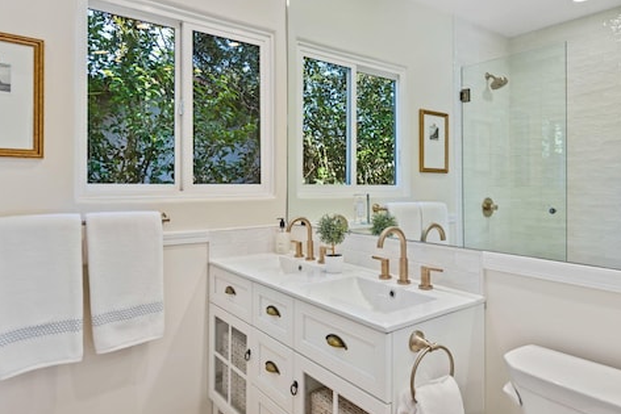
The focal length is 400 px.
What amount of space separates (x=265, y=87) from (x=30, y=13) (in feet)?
3.57

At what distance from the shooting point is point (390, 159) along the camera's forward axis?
1.94 m

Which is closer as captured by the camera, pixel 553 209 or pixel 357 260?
pixel 553 209

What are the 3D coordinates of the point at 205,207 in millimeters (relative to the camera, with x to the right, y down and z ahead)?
(-522, -4, 2073)

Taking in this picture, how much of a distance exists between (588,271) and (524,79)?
2.23 ft

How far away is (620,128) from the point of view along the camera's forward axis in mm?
1101

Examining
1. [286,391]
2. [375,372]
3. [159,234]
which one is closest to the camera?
[375,372]

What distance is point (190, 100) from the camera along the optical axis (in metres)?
2.05

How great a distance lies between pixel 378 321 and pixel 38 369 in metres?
1.42

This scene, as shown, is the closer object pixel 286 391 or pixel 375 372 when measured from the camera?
pixel 375 372

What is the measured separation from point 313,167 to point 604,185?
1451mm

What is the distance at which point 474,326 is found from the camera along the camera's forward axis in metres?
1.39

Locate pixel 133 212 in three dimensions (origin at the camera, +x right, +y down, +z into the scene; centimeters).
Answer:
(-77, 2, 181)

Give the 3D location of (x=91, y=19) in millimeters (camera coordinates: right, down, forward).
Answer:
(-980, -848, 1827)

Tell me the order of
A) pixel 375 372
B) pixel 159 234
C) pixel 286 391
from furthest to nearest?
pixel 159 234
pixel 286 391
pixel 375 372

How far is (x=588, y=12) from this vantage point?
117 centimetres

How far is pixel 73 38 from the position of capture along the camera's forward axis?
1715 mm

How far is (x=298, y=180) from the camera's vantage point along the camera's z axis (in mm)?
2354

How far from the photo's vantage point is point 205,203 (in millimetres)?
2072

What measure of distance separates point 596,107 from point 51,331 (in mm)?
2058

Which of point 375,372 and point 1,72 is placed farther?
point 1,72

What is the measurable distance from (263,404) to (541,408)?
103cm

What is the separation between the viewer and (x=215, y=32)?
2.10 meters
